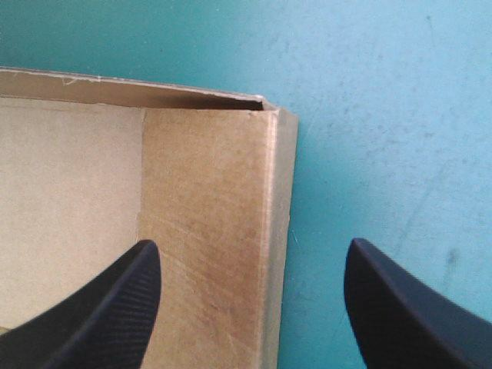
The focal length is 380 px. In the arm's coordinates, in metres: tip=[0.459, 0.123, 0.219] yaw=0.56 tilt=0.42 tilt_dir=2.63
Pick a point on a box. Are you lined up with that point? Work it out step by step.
Box: at (111, 161)
Where the gripper would land: (287, 217)
Offset right in the image ≈ -0.127 m
Offset up in the image ≈ 0.033 m
Image right, in the arm's axes = (cos(yaw), sin(yaw)) = (cos(0.56), sin(0.56)) = (0.847, 0.531)
Image up, in the arm's axes = (-sin(yaw), cos(yaw)) = (-0.531, 0.847)
Move = offset right · image right + offset up · image up = -0.127 · (0.847, 0.531) + 0.033 · (-0.531, 0.847) = (-0.125, -0.039) m
Goal = tip + move = (0.459, 0.123) + (-0.125, -0.039) = (0.334, 0.084) m
Distance to move = √((-0.125)² + (-0.039)²) = 0.131 m
Lined up (within 0.02 m)? 0.131 ≥ 0.02, so no
